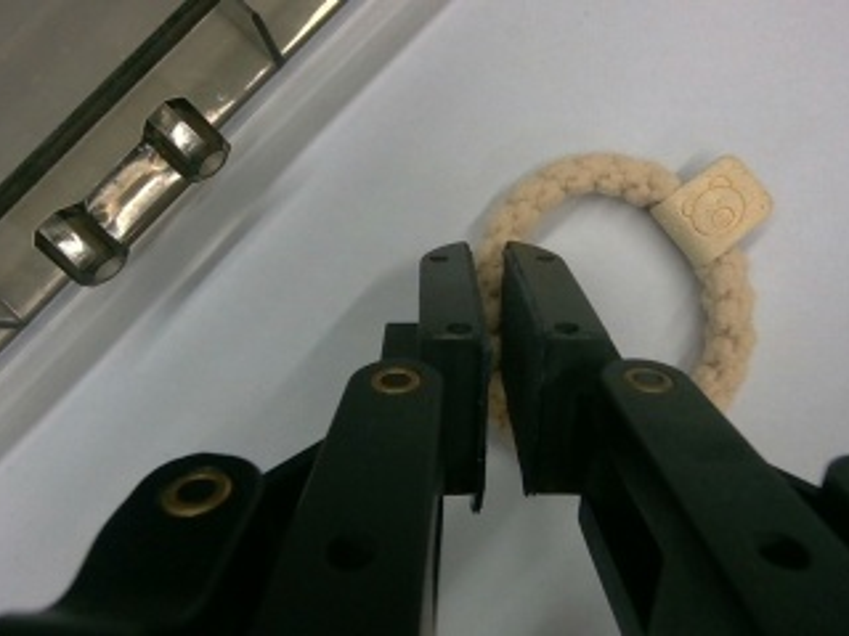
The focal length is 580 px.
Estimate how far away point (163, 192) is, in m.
0.098
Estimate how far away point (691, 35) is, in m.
0.116
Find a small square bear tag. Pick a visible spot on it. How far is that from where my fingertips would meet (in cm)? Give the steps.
Where the fingertips would meet: pixel (497, 328), depth ~ 11.2 cm
Small square bear tag: pixel (717, 215), depth ~ 10.5 cm
Forward = object depth - fingertip depth = 10.5 - 11.2 = -0.7 cm
Right of the fingertips ~ 4.0 cm
Down from the fingertips ~ -2.1 cm
Distance = sqrt(forward**2 + right**2 + down**2) = sqrt((-0.7)**2 + 4.0**2 + (-2.1)**2) = 4.6 cm
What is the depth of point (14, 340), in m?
0.111
